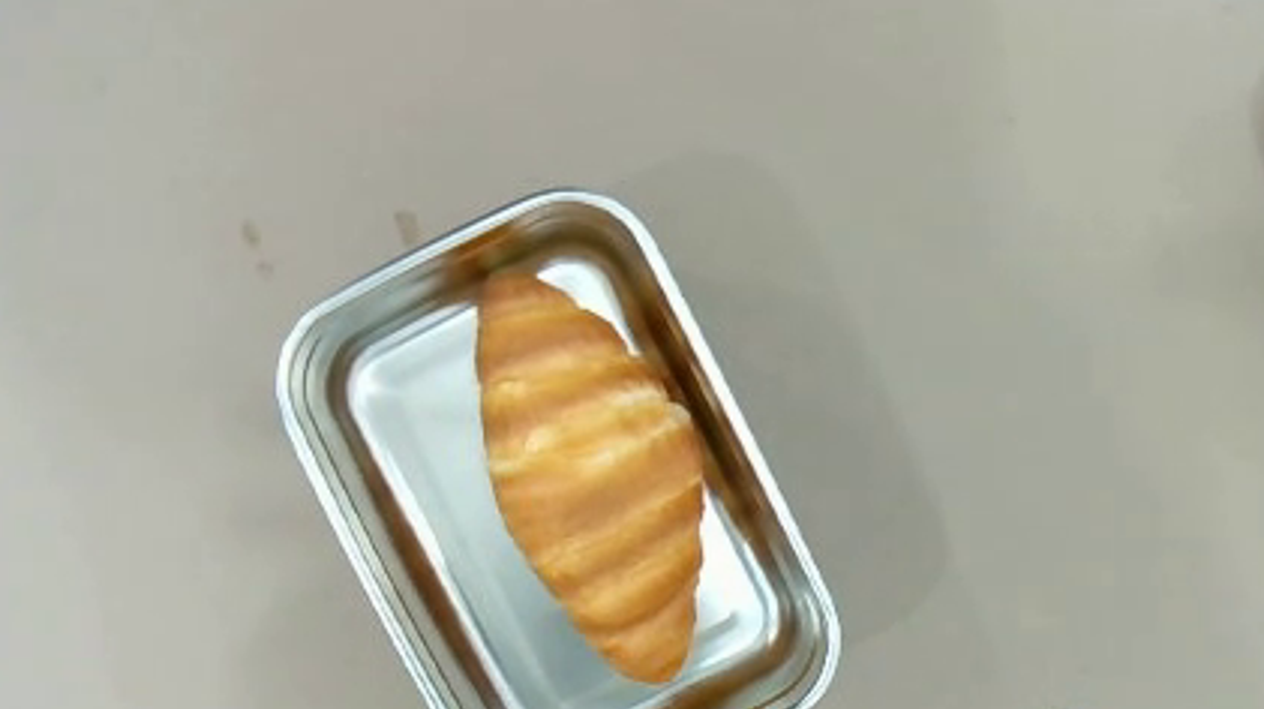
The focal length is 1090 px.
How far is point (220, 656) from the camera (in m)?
0.366
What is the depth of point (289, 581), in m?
0.369
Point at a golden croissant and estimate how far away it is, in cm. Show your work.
Pixel: (592, 449)
Edges: (577, 308), (619, 672)
Size in the image = sqrt((619 - 577)**2 + (672 - 308)**2) = 366 px
Physical size ~ 12.2 cm
Distance from the camera = focal length * physical size / size in the image = 1090 * 12.2 / 366 = 36.3 cm
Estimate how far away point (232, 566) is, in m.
0.366
